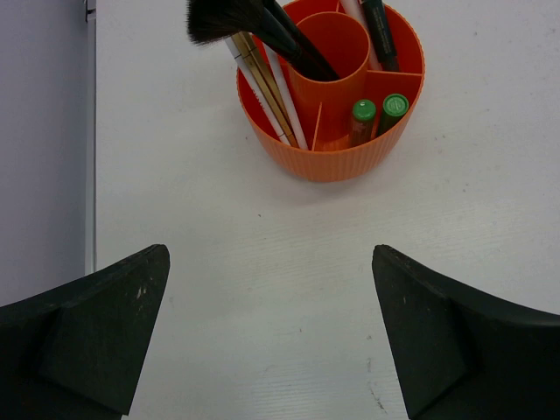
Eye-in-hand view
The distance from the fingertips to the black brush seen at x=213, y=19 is 14cm.
